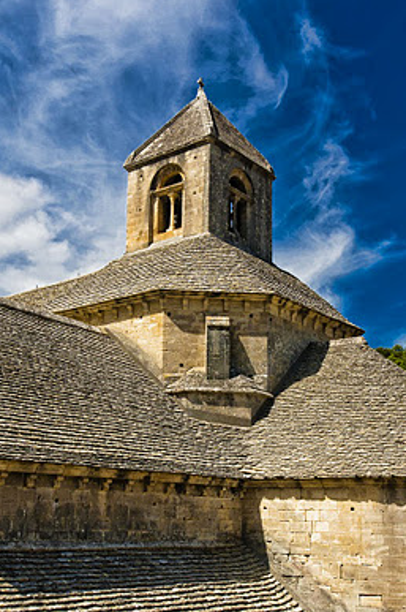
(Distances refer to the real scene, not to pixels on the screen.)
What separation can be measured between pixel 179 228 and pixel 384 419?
8.96 meters

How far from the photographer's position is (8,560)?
891 centimetres

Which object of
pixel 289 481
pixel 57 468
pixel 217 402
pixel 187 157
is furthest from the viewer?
pixel 187 157

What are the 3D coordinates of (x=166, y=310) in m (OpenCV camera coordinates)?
(-0.81, 0.11, 15.90)

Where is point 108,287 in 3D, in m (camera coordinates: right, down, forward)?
(-2.33, -0.46, 17.63)

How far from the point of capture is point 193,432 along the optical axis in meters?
13.9

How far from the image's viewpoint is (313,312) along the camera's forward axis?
17416 millimetres

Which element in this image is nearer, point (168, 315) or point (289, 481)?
point (289, 481)

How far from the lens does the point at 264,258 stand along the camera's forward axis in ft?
68.0

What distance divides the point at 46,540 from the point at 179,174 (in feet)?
42.4

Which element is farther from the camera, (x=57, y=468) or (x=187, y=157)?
(x=187, y=157)

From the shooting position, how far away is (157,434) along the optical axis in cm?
1287

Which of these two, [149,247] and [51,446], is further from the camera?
[149,247]

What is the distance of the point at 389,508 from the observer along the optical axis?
1191 centimetres

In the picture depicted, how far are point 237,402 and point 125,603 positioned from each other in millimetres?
6374

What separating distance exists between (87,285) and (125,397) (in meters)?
5.65

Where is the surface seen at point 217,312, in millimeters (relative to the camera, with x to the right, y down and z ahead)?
(316, 148, 16005)

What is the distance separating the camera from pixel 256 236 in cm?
2074

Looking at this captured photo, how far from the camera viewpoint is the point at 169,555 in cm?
1135

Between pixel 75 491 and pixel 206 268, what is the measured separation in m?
7.61

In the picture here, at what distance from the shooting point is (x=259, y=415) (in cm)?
1531

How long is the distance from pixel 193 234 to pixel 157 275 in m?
3.13

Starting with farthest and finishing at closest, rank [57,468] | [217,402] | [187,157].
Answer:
[187,157] → [217,402] → [57,468]
